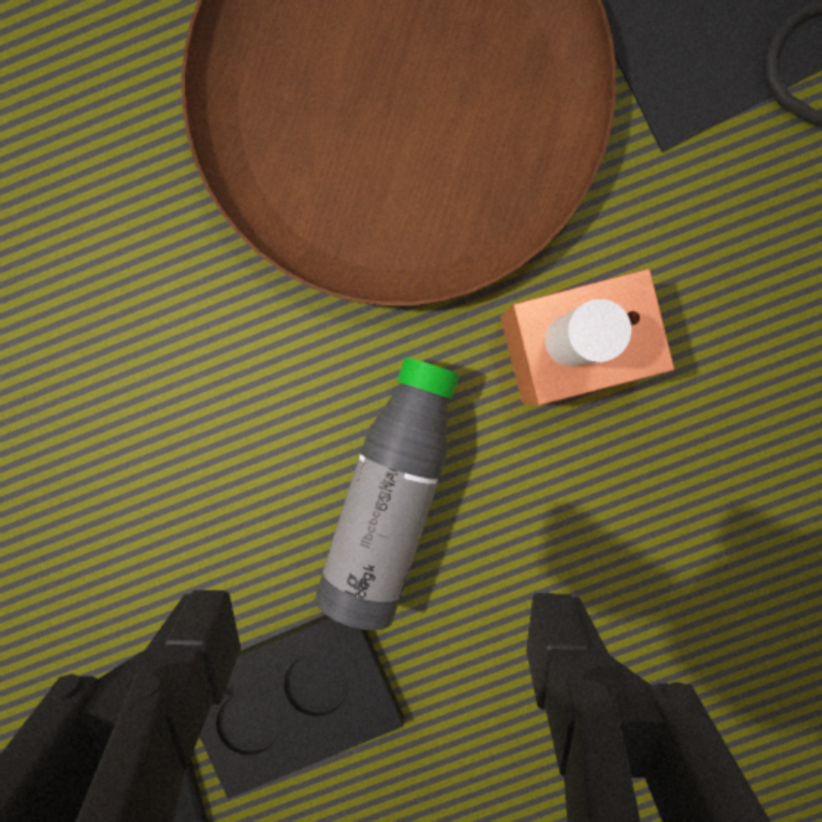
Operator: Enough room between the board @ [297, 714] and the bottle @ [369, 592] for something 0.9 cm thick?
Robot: nope
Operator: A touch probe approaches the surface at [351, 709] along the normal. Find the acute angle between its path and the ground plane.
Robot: around 89°
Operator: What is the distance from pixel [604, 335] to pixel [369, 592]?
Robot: around 16.1 cm
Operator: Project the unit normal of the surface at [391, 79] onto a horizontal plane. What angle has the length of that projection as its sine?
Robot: around 0°
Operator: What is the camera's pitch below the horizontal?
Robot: around 88°
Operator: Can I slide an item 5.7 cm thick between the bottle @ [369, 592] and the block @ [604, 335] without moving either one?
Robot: nope
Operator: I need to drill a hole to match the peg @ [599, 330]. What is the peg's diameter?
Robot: around 2.5 cm
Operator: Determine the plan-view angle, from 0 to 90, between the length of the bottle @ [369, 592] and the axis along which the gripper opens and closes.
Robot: around 72°
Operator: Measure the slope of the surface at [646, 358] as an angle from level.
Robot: around 0°
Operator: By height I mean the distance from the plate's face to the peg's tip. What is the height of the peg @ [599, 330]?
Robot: around 4.2 cm
